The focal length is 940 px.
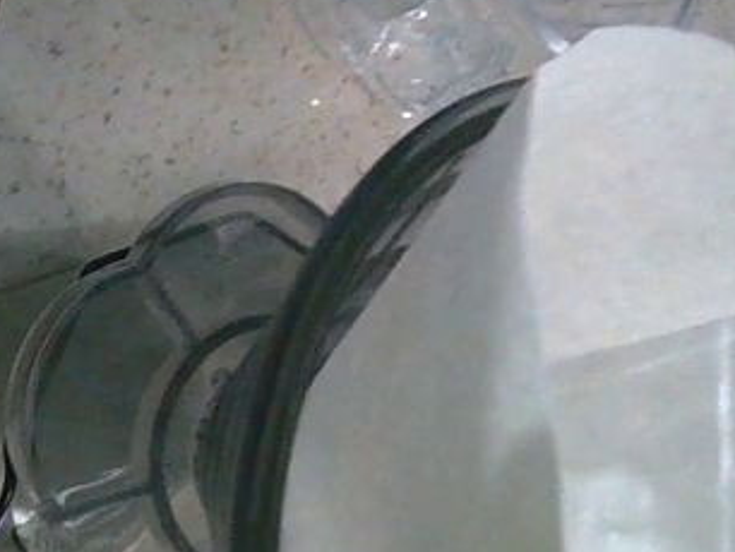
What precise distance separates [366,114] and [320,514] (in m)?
0.243

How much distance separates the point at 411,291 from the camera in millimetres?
93

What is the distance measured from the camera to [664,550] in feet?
0.420

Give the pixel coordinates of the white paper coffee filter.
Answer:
(704,402)

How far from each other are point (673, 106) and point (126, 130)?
0.617ft

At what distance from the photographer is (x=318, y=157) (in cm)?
30.6

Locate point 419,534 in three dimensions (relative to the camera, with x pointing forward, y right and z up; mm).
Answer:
(88, 5, -24)

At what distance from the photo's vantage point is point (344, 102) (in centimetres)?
31.4

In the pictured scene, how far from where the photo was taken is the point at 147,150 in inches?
10.47

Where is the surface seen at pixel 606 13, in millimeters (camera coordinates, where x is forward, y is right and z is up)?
(308, 75, 83)

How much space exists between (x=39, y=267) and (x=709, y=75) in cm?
18.7

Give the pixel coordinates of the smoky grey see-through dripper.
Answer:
(128,474)

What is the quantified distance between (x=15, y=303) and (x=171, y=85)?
7.9 cm

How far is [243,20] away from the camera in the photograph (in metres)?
0.290

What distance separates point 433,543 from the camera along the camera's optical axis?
0.087 metres

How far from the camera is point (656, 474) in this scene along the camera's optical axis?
12.7 cm
